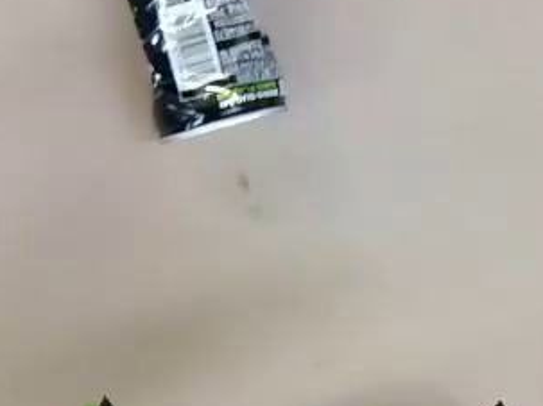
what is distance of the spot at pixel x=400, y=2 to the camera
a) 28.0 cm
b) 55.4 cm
a)
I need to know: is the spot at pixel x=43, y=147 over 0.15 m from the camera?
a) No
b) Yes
b)
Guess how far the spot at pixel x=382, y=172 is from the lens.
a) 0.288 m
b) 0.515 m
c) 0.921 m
a)
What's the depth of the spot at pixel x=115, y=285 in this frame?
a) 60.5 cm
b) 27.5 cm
b)
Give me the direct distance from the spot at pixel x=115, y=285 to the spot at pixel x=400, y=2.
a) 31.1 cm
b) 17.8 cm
b)
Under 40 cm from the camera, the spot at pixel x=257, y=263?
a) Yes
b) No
a)
